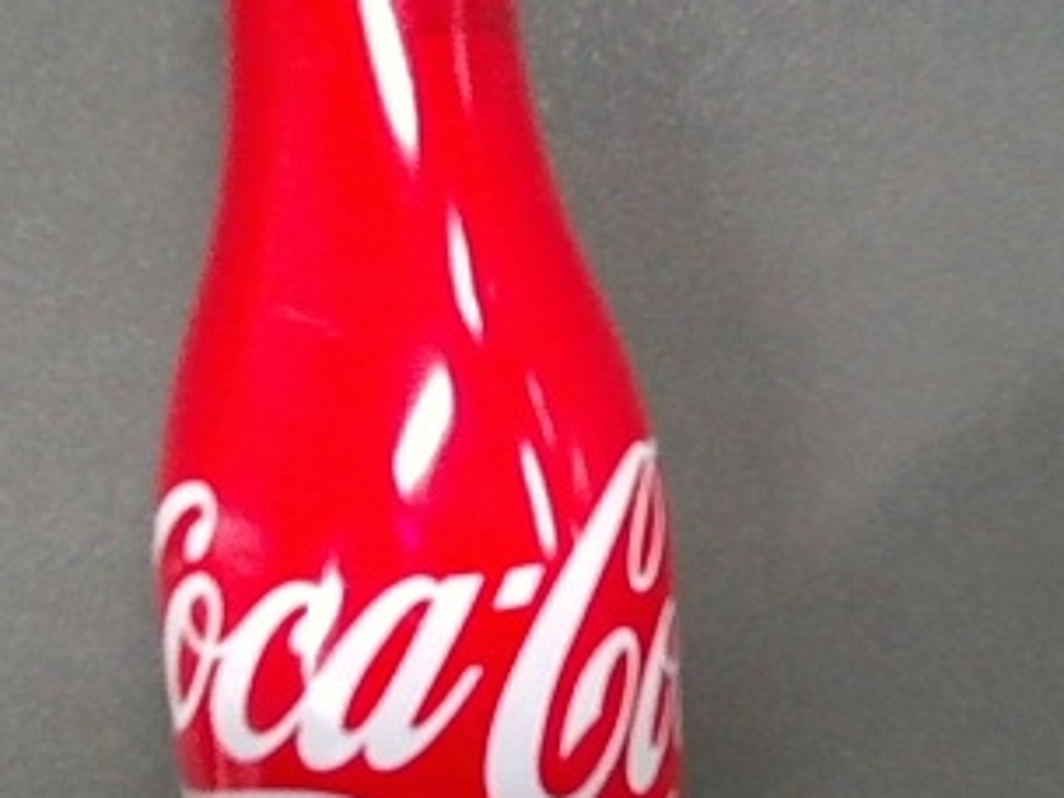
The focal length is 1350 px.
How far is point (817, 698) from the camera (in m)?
0.169
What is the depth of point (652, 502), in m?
0.127
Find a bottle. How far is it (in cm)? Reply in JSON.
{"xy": [414, 565], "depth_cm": 11.2}
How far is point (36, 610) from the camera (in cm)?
16.3
